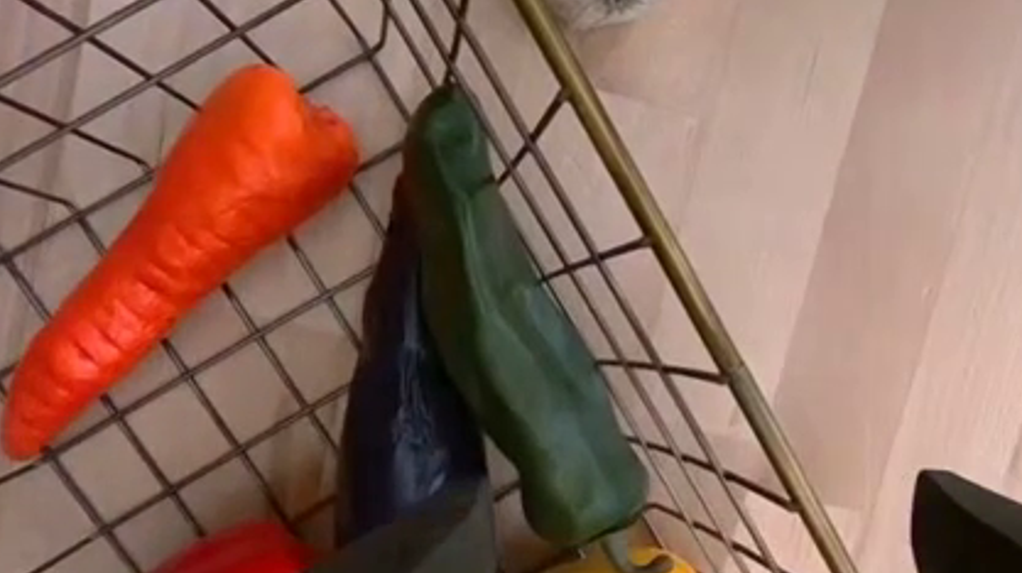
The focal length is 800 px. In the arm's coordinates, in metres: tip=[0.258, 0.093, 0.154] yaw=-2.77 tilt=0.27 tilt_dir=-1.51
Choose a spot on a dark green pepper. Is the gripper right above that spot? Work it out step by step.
Dark green pepper: pixel (511, 339)
Going straight down, the gripper lands at: (620, 385)
Gap right in the image ≈ -0.033 m
Gap up in the image ≈ 0.018 m
Image right, in the arm's axes = (cos(yaw), sin(yaw)) = (cos(-2.77), sin(-2.77)) = (-0.932, -0.363)
Image up, in the arm's axes = (-sin(yaw), cos(yaw)) = (0.363, -0.932)
Move = gap right × image right + gap up × image up = -0.033 × (-0.932, -0.363) + 0.018 × (0.363, -0.932) = (0.037, -0.005) m
New position = tip + move = (0.258, 0.093) + (0.037, -0.005) = (0.295, 0.088) m
Length of the move = √(0.037² + (-0.005)²) = 0.037 m
Lined up (within 0.02 m)? 0.037 ≥ 0.02, so no
